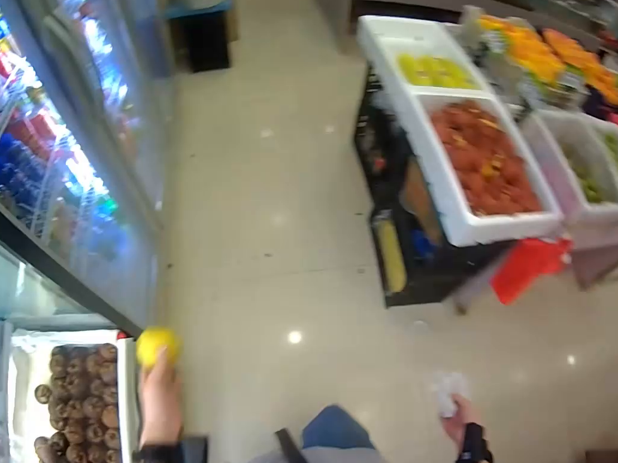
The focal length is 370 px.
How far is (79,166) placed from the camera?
1.01m

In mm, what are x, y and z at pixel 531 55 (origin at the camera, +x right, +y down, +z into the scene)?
(881, -706, 1123)

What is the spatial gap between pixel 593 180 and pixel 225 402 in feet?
5.18

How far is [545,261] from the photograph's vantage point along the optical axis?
3.176 feet

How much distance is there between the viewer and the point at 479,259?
46.20 inches

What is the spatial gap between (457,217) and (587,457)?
157.4 centimetres

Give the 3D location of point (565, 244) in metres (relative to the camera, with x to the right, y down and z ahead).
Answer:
(0.787, 0.016, 0.925)

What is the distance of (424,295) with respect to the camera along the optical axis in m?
1.43

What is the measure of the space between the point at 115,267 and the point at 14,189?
0.65 m

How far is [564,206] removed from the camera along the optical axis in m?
0.87

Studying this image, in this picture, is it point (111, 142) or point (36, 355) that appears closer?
point (36, 355)

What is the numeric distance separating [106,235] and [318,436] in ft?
3.31

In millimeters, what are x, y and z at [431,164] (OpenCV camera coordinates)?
(345, -192, 986)

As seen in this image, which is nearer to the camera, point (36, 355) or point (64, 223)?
point (36, 355)

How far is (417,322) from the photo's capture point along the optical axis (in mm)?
1507

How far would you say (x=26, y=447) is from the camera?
613 mm

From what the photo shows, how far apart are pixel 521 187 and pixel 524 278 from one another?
0.29m

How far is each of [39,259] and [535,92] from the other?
1346 mm

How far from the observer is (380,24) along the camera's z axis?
1.26 meters

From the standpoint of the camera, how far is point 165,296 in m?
1.41
